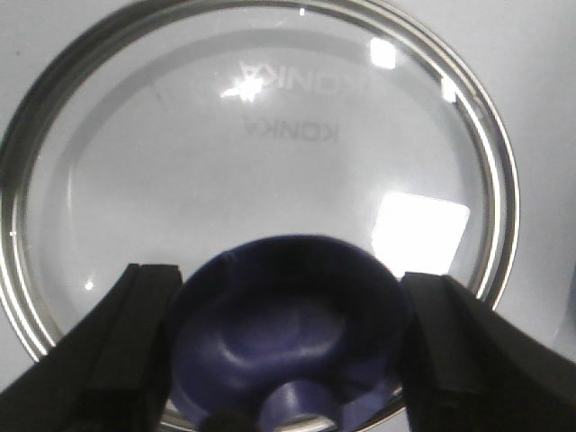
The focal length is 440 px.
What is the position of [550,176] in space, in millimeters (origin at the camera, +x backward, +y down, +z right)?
(-169, -7, 99)

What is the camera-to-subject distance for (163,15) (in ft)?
0.470

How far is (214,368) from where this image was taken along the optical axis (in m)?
0.091

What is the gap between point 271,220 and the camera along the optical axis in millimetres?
169

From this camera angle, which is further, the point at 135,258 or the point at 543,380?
the point at 135,258

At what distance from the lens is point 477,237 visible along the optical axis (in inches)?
6.89

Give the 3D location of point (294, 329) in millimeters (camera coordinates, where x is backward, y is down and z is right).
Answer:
(-93, 28, 1)

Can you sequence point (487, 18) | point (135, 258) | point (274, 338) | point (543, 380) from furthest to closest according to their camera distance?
point (135, 258) → point (487, 18) → point (274, 338) → point (543, 380)

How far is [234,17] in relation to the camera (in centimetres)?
14.5

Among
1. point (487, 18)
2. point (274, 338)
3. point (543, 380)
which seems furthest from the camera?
point (487, 18)

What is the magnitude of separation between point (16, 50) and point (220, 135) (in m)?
0.070

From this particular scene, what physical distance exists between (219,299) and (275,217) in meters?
0.080

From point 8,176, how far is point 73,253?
0.120ft

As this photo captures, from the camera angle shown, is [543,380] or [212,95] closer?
[543,380]

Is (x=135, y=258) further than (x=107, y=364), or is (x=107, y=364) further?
(x=135, y=258)

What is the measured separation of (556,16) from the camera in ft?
0.497

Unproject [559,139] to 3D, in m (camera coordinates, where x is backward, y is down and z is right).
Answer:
(-0.165, -0.021, 0.100)

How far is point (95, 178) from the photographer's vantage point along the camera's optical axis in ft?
0.525

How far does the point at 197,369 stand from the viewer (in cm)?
9.1

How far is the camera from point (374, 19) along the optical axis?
147 millimetres

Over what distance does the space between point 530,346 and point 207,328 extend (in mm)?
61

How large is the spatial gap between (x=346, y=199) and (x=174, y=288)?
8.7cm

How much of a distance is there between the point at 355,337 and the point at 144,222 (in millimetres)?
101
